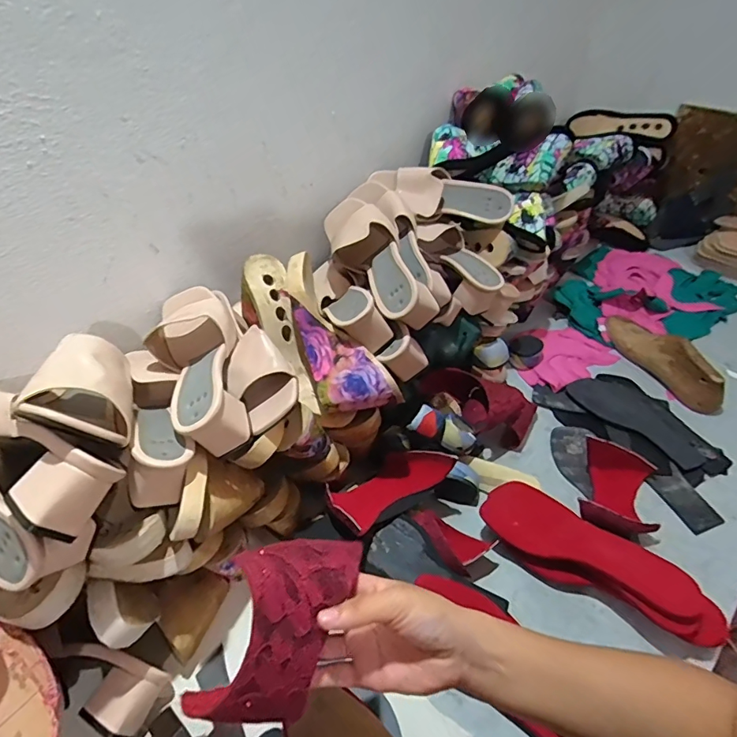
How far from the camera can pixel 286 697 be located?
1.011ft

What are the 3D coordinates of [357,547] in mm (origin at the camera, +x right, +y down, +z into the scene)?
(-8, 142, 377)

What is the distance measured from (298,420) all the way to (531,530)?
0.32m

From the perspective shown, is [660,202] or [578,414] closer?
[578,414]

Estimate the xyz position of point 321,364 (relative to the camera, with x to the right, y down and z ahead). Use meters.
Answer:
(-0.058, -0.005, 0.588)

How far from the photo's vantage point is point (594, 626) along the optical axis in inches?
21.50

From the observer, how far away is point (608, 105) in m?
1.33

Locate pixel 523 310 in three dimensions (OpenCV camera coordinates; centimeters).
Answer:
(30.1, -11.3, 92.3)

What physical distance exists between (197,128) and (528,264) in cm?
54.2

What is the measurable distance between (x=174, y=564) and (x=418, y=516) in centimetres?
28.4

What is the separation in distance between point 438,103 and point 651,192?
638 millimetres

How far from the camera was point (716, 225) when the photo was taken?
3.744 ft

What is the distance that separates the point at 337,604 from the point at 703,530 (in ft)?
1.80

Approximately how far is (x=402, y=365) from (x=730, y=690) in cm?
41.9

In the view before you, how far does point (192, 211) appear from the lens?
586 millimetres

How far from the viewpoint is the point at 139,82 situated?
0.48 m

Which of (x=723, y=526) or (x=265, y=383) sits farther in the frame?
(x=723, y=526)

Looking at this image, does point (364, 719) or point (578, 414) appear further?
point (578, 414)

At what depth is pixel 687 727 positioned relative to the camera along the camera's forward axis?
0.961 ft

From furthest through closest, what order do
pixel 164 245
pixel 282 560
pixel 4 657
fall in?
1. pixel 164 245
2. pixel 4 657
3. pixel 282 560

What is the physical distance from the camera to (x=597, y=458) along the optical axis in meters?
0.67

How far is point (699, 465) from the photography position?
683 millimetres

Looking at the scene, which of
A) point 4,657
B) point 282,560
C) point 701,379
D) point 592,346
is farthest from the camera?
point 592,346
